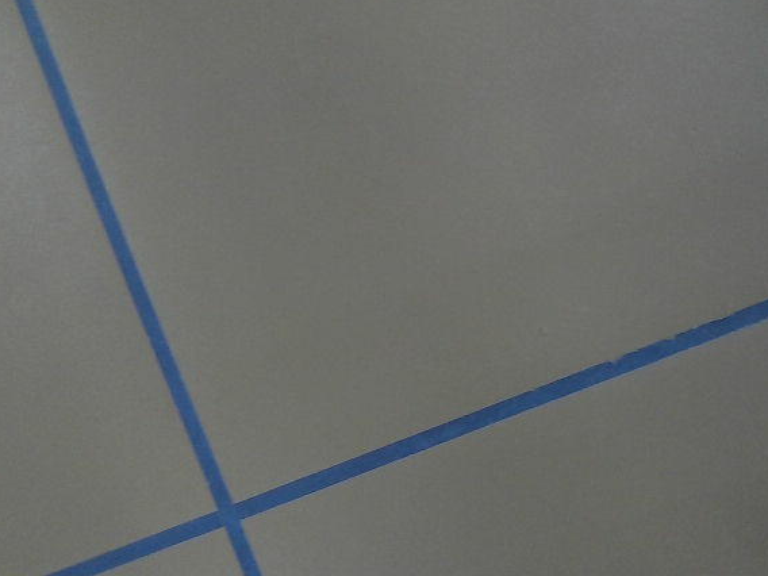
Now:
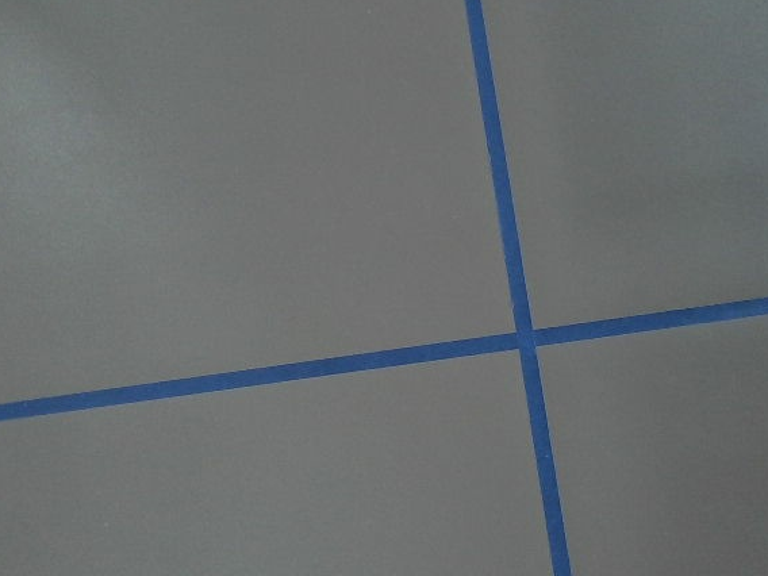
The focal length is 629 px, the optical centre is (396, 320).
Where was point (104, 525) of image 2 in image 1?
out of view
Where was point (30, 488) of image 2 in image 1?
out of view
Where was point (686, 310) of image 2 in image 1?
[381, 446]
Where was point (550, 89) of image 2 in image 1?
[197, 247]
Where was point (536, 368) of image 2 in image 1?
[246, 538]
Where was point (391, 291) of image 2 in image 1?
[89, 492]
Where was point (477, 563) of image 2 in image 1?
out of view
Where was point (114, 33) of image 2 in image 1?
out of view
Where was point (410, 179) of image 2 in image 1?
[81, 374]
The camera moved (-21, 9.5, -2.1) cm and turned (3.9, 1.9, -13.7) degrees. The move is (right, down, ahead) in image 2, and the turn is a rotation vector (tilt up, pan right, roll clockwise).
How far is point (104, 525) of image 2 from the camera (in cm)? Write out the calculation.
Match in image 1: out of view, so can't triangulate
Estimated depth ≈ 37.1 cm
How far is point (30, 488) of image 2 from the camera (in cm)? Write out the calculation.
Match in image 1: out of view, so can't triangulate
Estimated depth ≈ 37.4 cm
